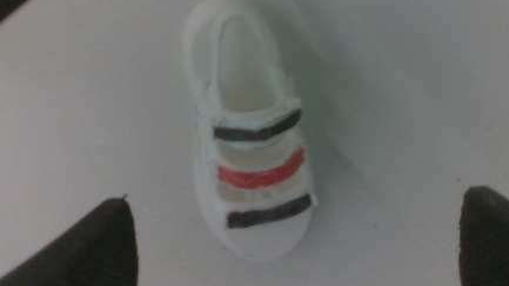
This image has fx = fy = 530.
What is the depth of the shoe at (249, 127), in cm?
26.8
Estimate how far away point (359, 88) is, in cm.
29.3
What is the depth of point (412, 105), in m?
0.300
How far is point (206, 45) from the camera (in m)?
0.270
